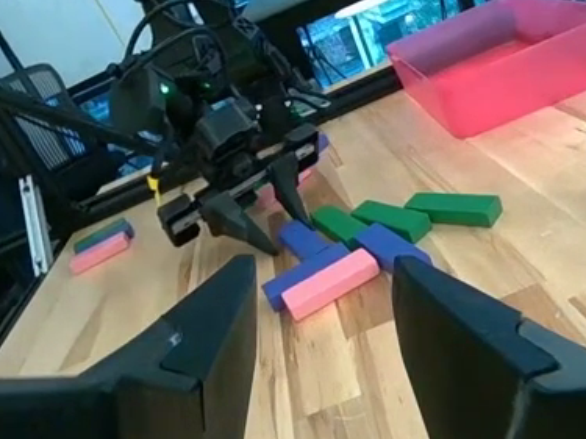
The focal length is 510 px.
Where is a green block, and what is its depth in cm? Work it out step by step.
Pixel: (463, 210)
Opposite edges: (405, 207), (500, 211)
Span in pixels = sqrt((500 - 405)^2 + (211 - 207)^2) = 95 px
Real span ≈ 7.7 cm
Distance = focal length * real span / span in pixels = 510 * 7.7 / 95 = 41.3 cm
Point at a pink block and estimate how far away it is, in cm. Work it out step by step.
Pixel: (352, 271)
Opposite edges: (287, 308), (374, 258)
Span in pixels = sqrt((374 - 287)^2 + (308 - 258)^2) = 100 px
Real span ≈ 7.5 cm
Distance = focal length * real span / span in pixels = 510 * 7.5 / 100 = 38.2 cm
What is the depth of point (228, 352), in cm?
7.3
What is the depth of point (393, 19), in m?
3.031
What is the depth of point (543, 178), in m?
0.411
